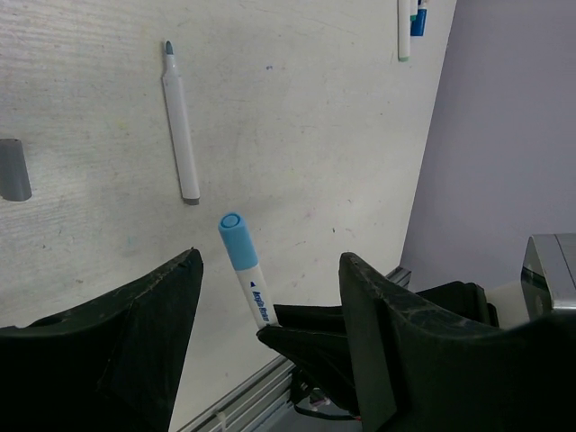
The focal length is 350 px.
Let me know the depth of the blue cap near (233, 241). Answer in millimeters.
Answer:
164 mm
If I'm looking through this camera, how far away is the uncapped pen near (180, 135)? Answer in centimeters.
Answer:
24.3 cm
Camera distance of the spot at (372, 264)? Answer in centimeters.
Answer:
60.4 cm
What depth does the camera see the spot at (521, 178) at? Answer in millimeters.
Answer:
588 mm
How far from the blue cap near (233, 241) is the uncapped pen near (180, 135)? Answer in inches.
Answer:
4.5 in
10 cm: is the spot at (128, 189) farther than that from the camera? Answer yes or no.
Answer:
yes
